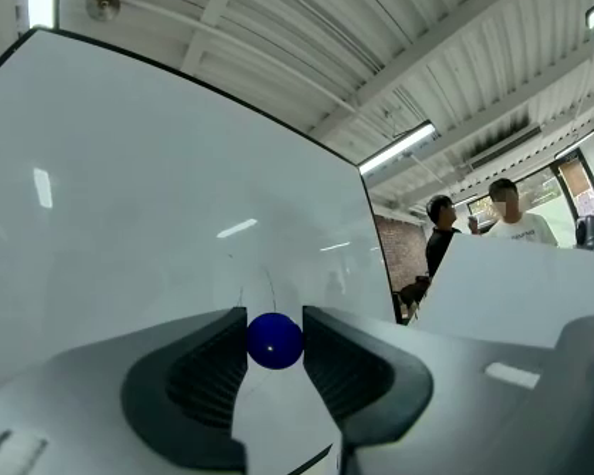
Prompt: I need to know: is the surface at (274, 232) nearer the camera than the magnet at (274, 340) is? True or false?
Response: False.

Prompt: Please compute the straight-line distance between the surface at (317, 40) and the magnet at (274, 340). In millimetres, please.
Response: 1882

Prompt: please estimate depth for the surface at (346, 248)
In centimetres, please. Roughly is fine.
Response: 64

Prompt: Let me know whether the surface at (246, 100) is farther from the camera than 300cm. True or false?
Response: False.

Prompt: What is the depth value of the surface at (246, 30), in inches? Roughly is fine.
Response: 41

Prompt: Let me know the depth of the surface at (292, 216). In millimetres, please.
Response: 509

